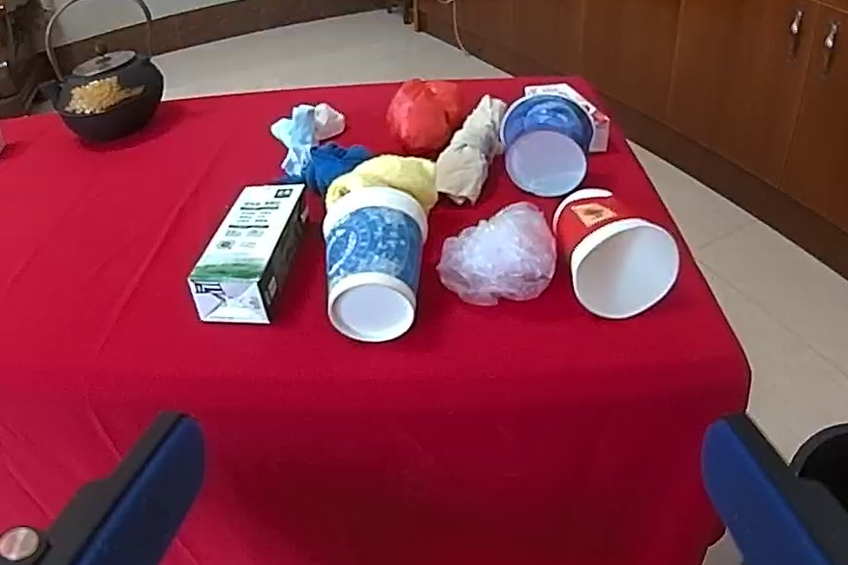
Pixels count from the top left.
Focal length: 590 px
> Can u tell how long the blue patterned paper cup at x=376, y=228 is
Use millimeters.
I'd put the blue patterned paper cup at x=376, y=228 at 102 mm.
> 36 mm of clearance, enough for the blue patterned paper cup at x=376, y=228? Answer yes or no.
No
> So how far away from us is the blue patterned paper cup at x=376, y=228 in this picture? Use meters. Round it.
I'd estimate 0.37 m.
